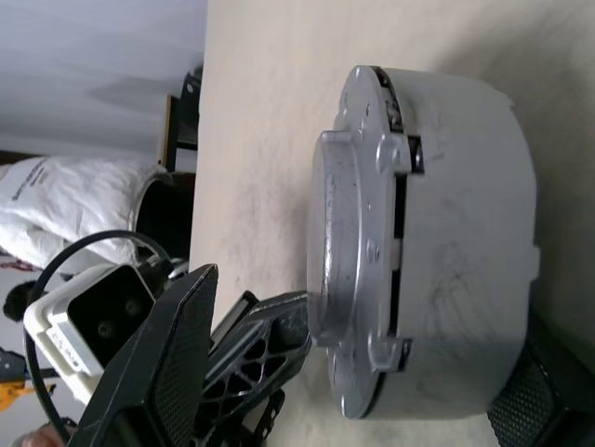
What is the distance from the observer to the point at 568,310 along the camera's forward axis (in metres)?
0.079

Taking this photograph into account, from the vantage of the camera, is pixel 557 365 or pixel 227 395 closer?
pixel 557 365

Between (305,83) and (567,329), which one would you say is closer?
(567,329)

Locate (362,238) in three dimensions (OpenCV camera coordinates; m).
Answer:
(0.013, 0.003, 0.072)

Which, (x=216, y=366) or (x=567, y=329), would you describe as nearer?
(x=567, y=329)

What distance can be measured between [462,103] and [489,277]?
33mm

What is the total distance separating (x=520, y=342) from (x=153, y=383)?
63 millimetres

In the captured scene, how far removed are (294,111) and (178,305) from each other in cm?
17.3

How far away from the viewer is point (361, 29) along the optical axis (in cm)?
16.1

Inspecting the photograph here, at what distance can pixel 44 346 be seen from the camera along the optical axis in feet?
0.487

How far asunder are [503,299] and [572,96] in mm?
50

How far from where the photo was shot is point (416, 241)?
2.38 inches

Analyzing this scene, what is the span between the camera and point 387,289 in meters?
0.062

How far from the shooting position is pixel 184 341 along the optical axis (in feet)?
0.248

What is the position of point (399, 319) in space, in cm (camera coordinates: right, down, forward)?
(1.7, 1.6, 6.2)

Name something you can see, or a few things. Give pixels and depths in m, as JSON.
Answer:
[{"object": "motor housing", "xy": [460, 252], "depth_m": 0.062}]

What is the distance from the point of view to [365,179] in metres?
0.072

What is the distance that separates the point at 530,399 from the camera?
65mm
